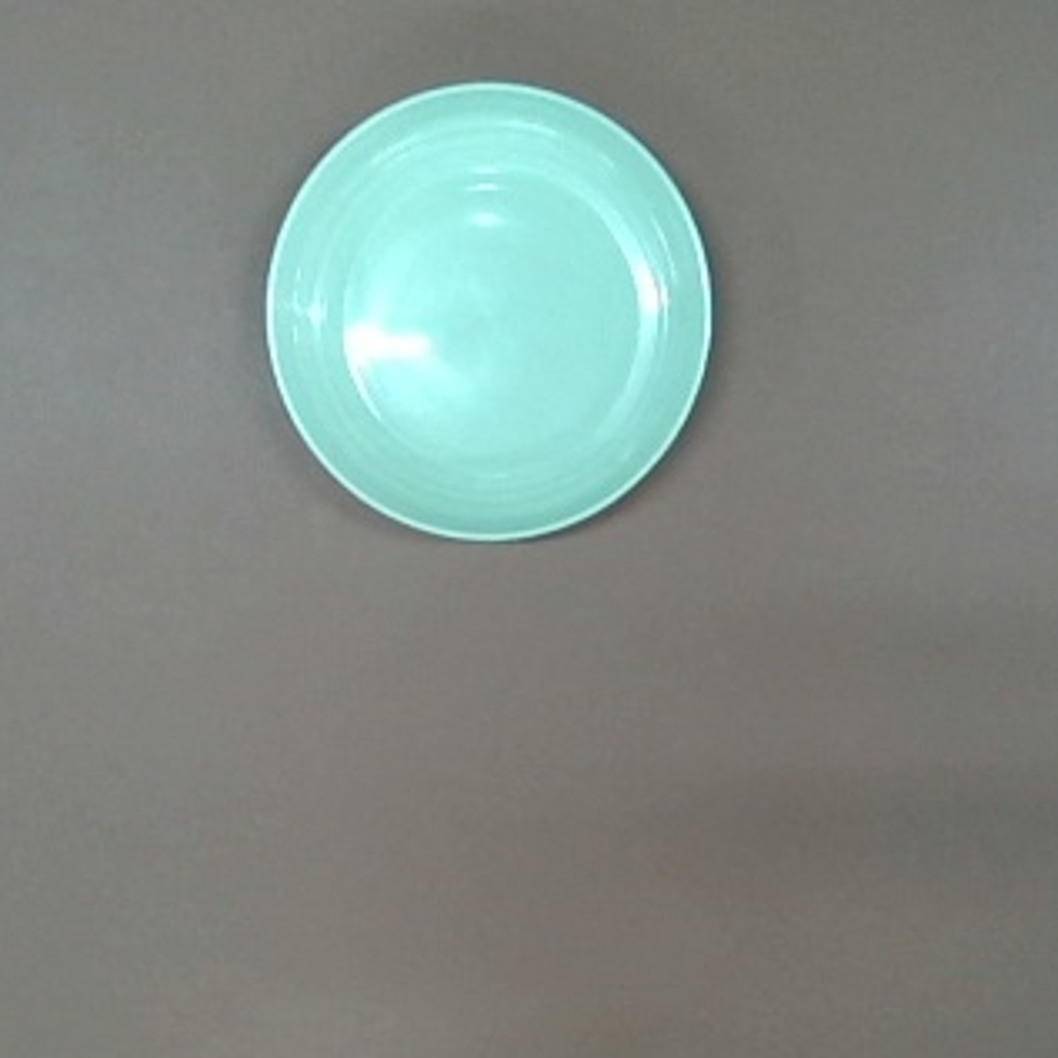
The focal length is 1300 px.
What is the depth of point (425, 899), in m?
0.65
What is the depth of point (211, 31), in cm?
58.6
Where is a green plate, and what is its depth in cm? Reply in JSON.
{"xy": [492, 278], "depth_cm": 59.9}
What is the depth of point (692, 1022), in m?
0.66
